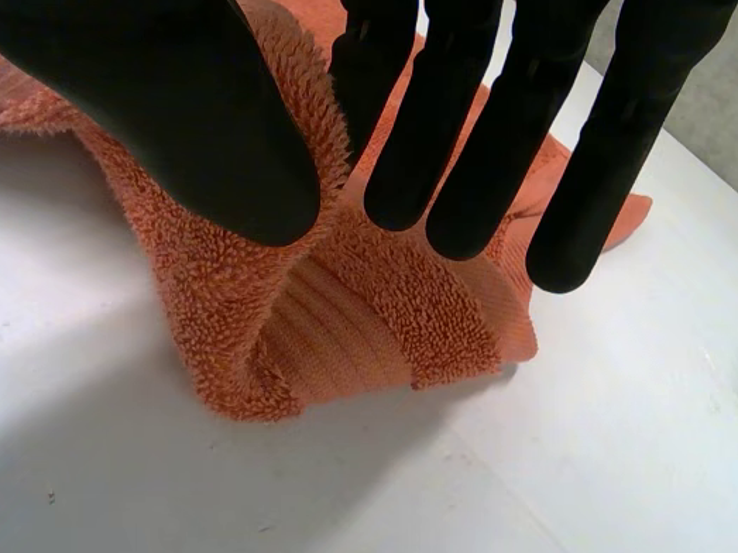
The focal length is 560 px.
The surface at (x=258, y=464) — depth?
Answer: approx. 14.9 centimetres
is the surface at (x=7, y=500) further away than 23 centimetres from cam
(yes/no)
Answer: no
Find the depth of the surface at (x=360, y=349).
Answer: approx. 17.0 centimetres
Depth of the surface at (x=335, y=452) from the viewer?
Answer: approx. 16.1 centimetres
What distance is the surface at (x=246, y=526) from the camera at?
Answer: approx. 13.8 centimetres
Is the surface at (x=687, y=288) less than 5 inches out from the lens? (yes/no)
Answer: no
